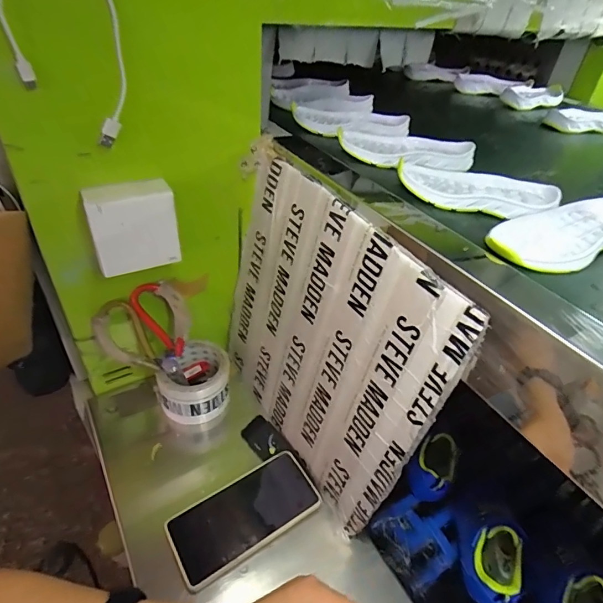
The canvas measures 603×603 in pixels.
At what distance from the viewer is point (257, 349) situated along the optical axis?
592 mm

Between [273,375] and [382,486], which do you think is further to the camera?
[273,375]

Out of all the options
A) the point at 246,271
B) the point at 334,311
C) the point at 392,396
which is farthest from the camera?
the point at 246,271

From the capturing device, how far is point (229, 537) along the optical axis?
1.499 ft

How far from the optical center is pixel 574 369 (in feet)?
2.083

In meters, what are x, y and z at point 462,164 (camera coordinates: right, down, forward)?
(0.188, -0.160, 0.482)

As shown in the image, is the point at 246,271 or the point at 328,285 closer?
the point at 328,285

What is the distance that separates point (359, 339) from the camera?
0.410 meters

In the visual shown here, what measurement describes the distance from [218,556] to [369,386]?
0.246 metres

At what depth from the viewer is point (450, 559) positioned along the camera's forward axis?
50.5 cm

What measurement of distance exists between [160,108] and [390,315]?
0.664 meters

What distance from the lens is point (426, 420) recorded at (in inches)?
13.87

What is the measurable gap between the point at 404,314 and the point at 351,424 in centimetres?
15.0

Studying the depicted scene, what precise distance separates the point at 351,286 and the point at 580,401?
0.429 meters

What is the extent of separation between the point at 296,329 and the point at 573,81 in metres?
0.821

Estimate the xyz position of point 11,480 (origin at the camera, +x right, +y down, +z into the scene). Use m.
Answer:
(-0.849, 0.524, 1.209)

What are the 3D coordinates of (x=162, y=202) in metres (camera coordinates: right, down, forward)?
(-0.145, -0.103, 0.432)

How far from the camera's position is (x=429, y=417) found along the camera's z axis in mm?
350

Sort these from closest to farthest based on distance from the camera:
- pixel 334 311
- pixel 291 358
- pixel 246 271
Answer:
pixel 334 311 < pixel 291 358 < pixel 246 271

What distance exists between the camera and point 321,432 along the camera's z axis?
497 mm

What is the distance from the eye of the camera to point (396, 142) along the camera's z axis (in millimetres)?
532

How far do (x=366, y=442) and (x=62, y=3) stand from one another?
501 mm

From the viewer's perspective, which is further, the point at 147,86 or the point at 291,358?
the point at 147,86
